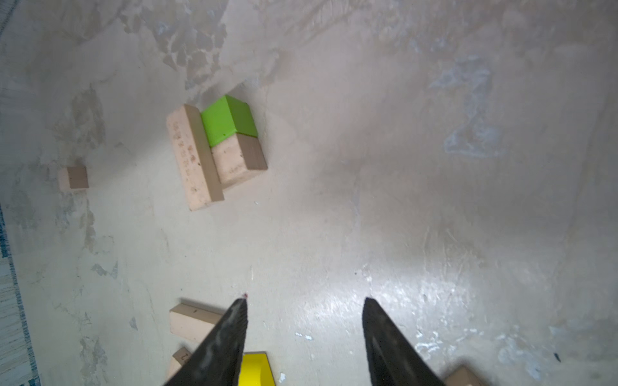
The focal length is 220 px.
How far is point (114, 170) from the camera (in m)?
0.284
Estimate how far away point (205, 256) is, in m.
0.230
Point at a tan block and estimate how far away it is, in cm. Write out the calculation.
Location: (185, 126)
Edge pixels: (179, 107), (207, 204)
Apparent span = sqrt((207 - 179)**2 + (204 - 107)**2) = 101 px
Actual span ~ 7.4 cm
Depth = focal length * actual span / apparent span = 220 * 7.4 / 101 = 16.1 cm
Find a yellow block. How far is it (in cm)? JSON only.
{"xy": [256, 374], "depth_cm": 19.5}
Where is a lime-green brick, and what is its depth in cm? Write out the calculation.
Location: (226, 118)
Edge pixels: (204, 126), (250, 113)
Apparent span = sqrt((250 - 204)**2 + (126 - 113)**2) = 48 px
Actual span ~ 3.9 cm
Depth = focal length * actual span / apparent span = 220 * 3.9 / 48 = 17.9 cm
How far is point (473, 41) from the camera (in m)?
0.131
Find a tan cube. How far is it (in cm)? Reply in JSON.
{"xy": [71, 176], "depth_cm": 29.7}
